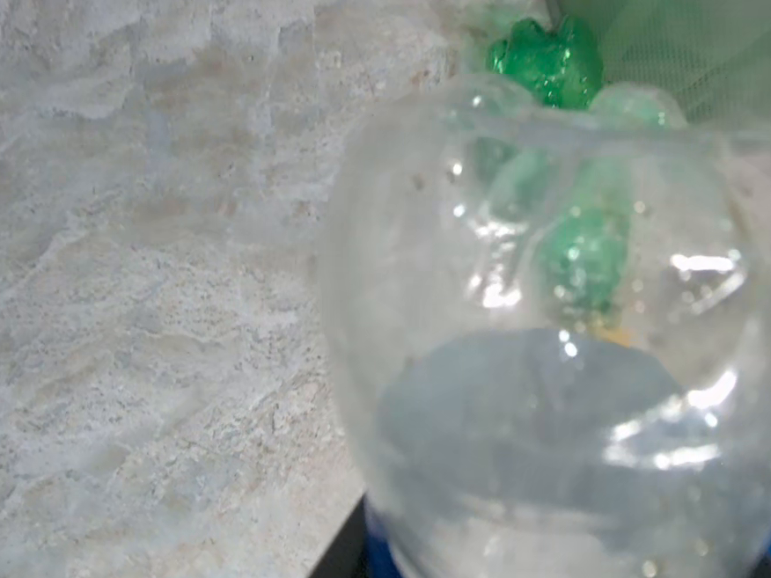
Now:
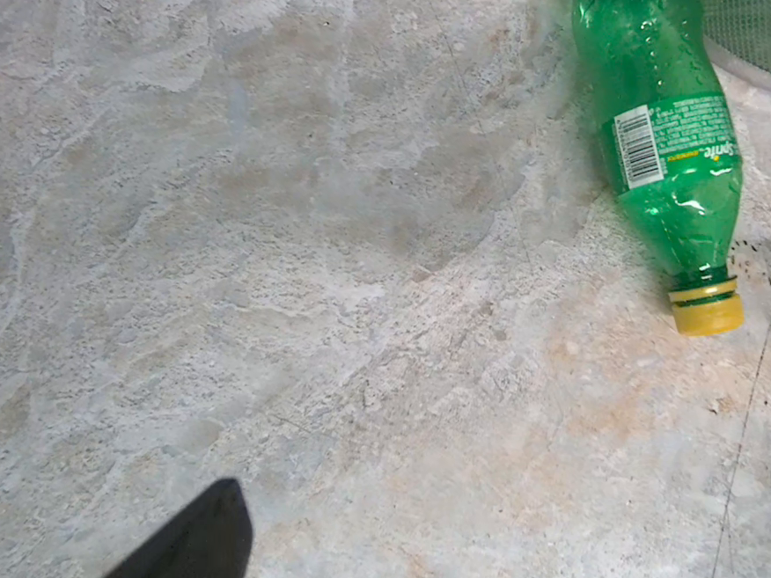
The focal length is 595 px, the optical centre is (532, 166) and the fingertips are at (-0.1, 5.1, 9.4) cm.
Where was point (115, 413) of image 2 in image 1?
[18, 438]
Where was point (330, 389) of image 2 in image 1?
[240, 413]
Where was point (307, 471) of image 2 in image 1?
[213, 493]
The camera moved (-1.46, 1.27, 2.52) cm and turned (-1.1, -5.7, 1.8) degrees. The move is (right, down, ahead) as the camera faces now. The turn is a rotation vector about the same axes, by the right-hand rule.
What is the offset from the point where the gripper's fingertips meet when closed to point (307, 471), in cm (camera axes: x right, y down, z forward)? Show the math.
In image 1: (213, 493)
Lens distortion: small
Without the rotation = (213, 493) rotated by (1.1, 5.7, -1.8) degrees = (298, 472)
Disparity in x = 298 - 307 = -9 px, too small to triangulate
Estimated depth: about 25.3 cm
Right of the camera: about -9.5 cm
Down from the camera: about 12.1 cm
Offset = (right, down, depth) - fingertips = (-9.5, 12.1, 25.3) - (-0.1, 5.1, 9.4) = (-9.4, 7.0, 15.9) cm
Is that point where the fingertips would close? no
